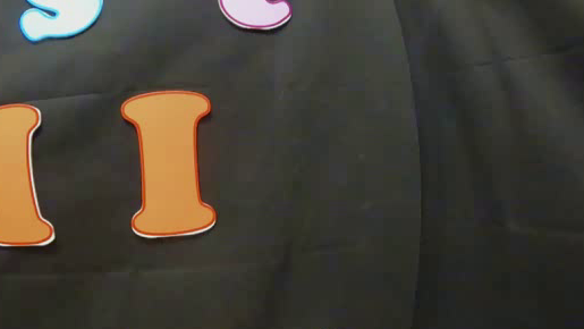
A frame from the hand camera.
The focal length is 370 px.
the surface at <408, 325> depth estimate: 31 inches
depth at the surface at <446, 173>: 29 inches
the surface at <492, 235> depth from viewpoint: 25 inches
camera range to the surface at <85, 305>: 23 inches
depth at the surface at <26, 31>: 21 inches
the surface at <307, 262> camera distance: 28 inches
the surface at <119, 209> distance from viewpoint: 24 inches
